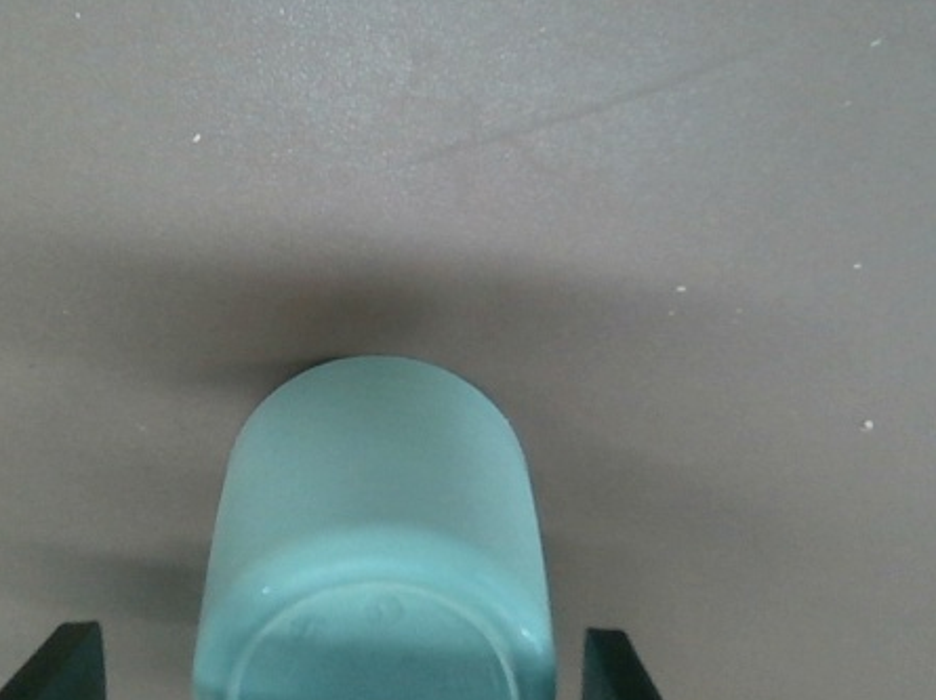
| fingertips → the light blue cup | 5 centimetres |
